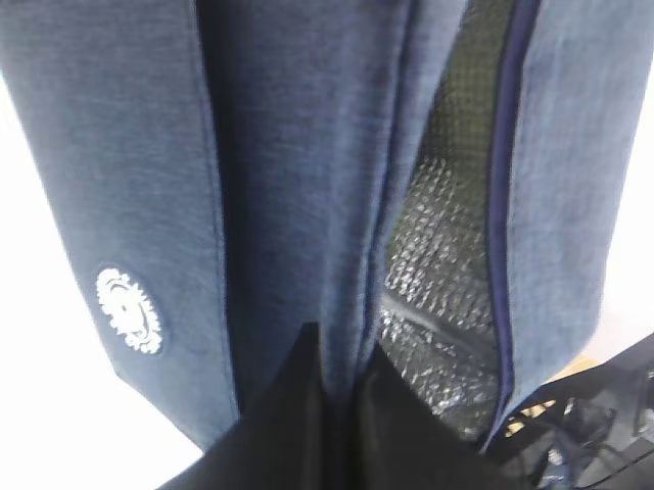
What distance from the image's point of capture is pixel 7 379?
0.23m

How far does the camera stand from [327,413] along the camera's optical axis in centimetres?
8.9

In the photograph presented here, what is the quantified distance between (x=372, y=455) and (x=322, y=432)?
0.01 m

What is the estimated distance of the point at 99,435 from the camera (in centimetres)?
26.1

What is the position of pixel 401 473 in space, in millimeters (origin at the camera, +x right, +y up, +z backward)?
(9, -31, -64)

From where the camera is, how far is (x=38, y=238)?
0.719ft

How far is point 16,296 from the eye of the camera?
22.0 cm

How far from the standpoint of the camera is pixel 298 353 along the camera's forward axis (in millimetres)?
98

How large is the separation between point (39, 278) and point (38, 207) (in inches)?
1.27

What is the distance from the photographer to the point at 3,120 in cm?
20.1

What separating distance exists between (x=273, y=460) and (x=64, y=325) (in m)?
0.20

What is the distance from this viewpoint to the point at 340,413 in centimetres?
8.9

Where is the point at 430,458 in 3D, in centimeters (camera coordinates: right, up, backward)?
(1.4, -3.1, -6.8)

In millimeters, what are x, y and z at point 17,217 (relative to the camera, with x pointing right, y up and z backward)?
(-130, 4, -213)

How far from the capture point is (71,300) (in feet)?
0.77
